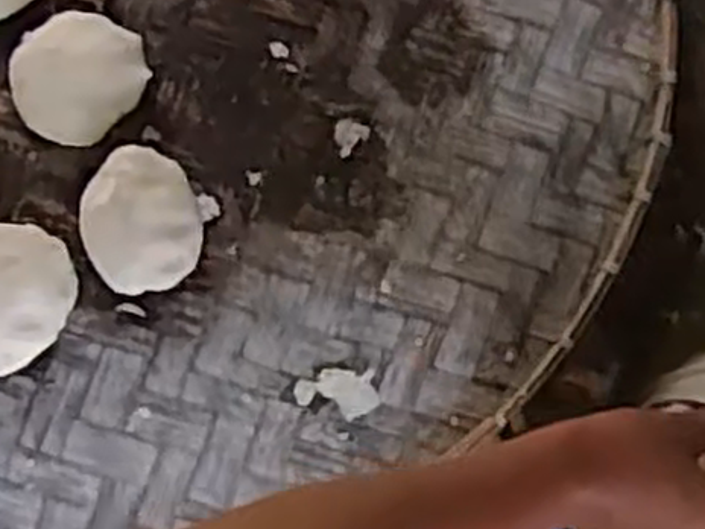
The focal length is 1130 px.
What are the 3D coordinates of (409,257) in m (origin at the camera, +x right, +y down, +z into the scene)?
(0.036, -0.004, 0.697)

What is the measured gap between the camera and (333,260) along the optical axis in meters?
0.70

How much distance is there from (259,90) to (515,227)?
185mm

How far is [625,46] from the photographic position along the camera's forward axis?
0.74 m

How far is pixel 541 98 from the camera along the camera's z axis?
717 millimetres

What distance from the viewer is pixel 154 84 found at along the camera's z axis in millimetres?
721

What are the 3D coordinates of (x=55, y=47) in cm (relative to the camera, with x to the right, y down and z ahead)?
(-17.8, -13.0, 69.0)

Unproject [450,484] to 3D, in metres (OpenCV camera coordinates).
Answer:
(0.043, 0.096, 0.492)

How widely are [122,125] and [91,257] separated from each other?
8.8 centimetres

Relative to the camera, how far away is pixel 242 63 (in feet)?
2.38

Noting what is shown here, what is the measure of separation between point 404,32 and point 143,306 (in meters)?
0.24

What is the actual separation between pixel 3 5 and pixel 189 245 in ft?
0.67

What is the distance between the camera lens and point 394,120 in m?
0.71

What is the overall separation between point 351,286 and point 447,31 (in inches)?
7.06

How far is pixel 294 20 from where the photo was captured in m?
0.73

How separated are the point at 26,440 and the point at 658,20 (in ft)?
1.55

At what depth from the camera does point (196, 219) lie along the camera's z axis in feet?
2.22

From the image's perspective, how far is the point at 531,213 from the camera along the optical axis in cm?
70.5
